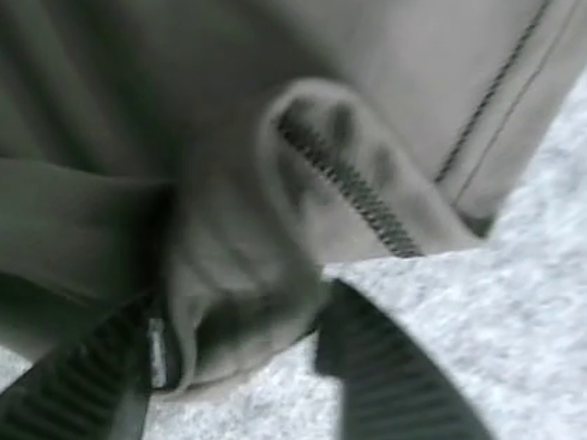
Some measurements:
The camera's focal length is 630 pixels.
The range from the camera to pixel column 10, row 344 is 137 millimetres.
The range from the camera to pixel column 291, row 179 is 135 millimetres.
The range from the camera to pixel column 82, row 399 is 95 millimetres.
The range from the camera to pixel column 164, row 336 is 119 millimetres.
